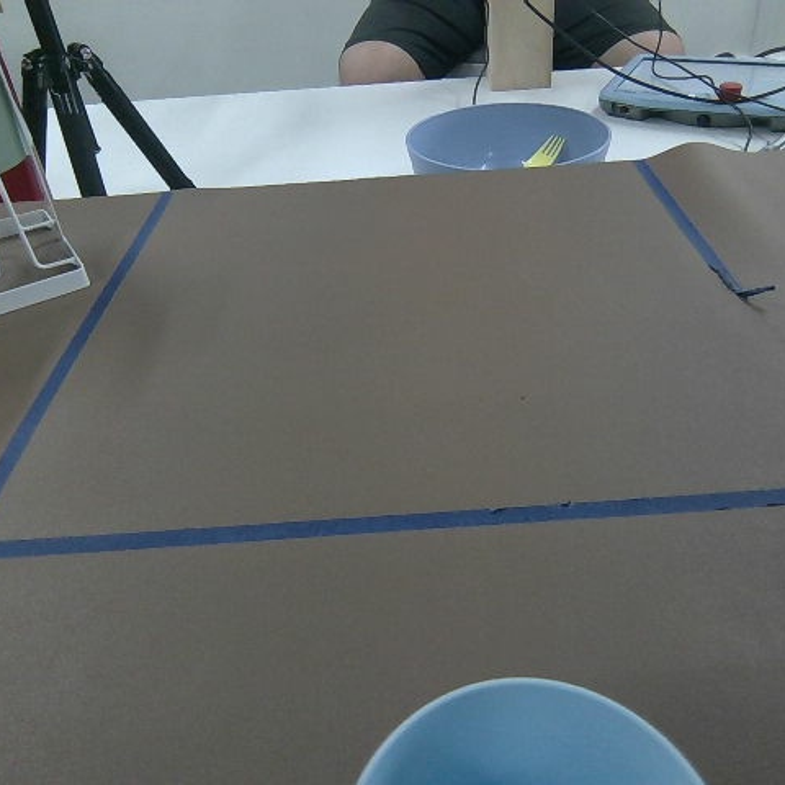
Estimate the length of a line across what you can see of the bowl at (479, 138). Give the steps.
Actual size ≈ 19.7 cm
Edge pixels: (406, 142), (608, 129)
Size in the image = √((608 - 406)² + (142 - 129)²) = 202 px
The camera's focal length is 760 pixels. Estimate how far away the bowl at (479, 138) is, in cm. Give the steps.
Depth = focal length · actual size / size in the image = 760 · 19.7 / 202 = 74.1 cm
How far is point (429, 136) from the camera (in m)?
0.763
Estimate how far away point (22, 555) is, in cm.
32.7
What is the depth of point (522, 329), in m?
0.446
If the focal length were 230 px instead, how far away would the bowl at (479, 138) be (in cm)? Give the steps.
Depth = focal length · actual size / size in the image = 230 · 19.7 / 202 = 22.4 cm
